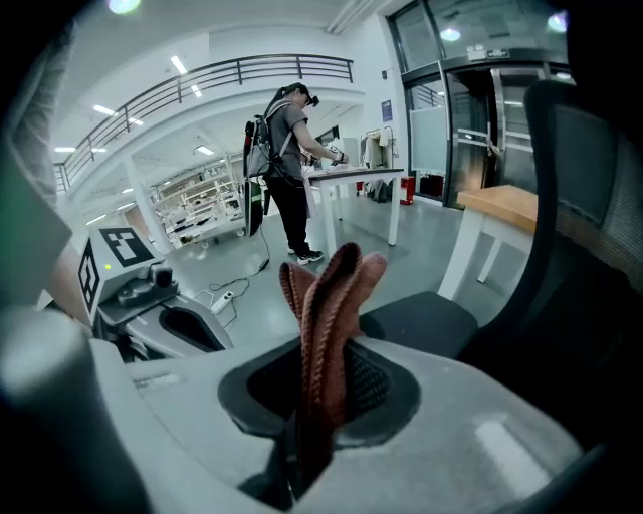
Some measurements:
Q: distance the spot at pixel (320, 253) and the person at (286, 171)
Roughly is fine. Answer in a sentence.
A: The real-world distance between the spot at pixel (320, 253) and the person at (286, 171) is approximately 0.8 metres.
Q: How much distance separates the camera from the person at (286, 171)? Roughly is fine. Answer in a sentence.
A: The depth of the person at (286, 171) is 1.0 metres.
Q: At what distance from the camera does the spot at pixel (427, 233) appear? Roughly is fine. Answer in a sentence.
A: The spot at pixel (427, 233) sits 1.6 metres from the camera.
Q: Depth to the spot at pixel (387, 192), please. Roughly is fine. Answer in a sentence.
A: The spot at pixel (387, 192) has a depth from the camera of 2.7 metres.
Q: Please report the distance between the lens and the spot at pixel (354, 137). Roughly is fine. Answer in a sentence.
A: The distance between the lens and the spot at pixel (354, 137) is 3.3 metres.
Q: The spot at pixel (450, 252): more than 2 metres from the lens or not?
A: No.
